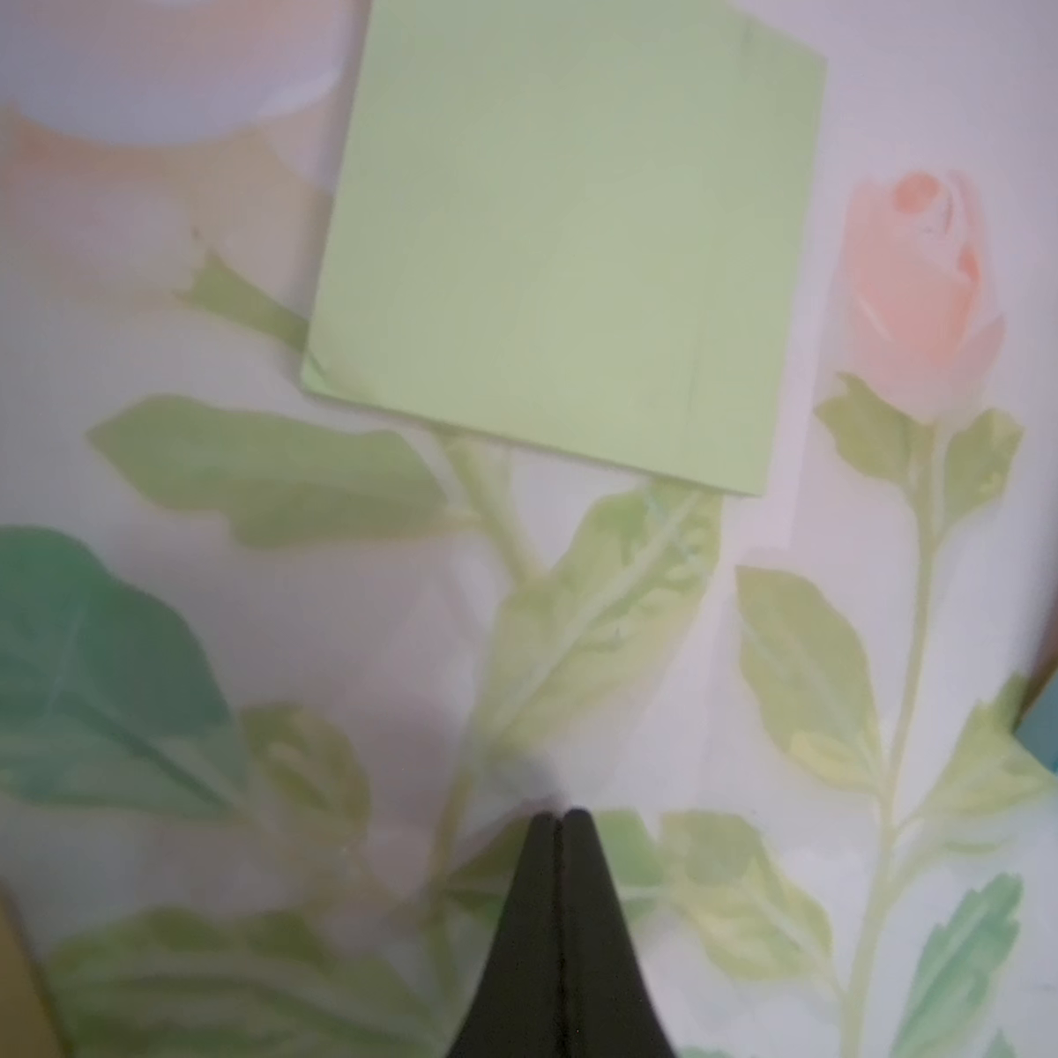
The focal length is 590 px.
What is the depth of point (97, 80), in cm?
8.3
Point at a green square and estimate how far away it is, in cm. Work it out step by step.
Pixel: (559, 273)
Edges: (343, 170), (798, 259)
Size in pixels = √((798 − 343)² + (259 − 170)²) = 464 px
True size ≈ 8.3 cm
Distance = focal length × true size ÷ size in pixels = 590 × 8.3 ÷ 464 = 10.6 cm
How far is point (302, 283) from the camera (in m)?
0.09
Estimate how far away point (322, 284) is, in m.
0.09
